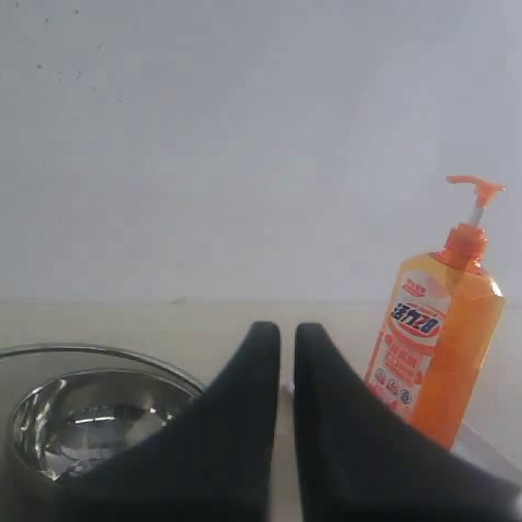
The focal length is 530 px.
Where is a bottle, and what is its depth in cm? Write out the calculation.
Pixel: (446, 301)
Endpoints: (395, 287), (495, 324)
Size in pixels = sqrt((495 - 395)**2 + (324 - 287)**2) = 107 px
Physical size ~ 9.0 cm
Distance from the camera = focal length * physical size / size in pixels = 530 * 9.0 / 107 = 44.6 cm
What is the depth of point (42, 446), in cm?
33.6
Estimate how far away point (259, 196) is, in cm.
69.9
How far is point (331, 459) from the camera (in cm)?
6.2
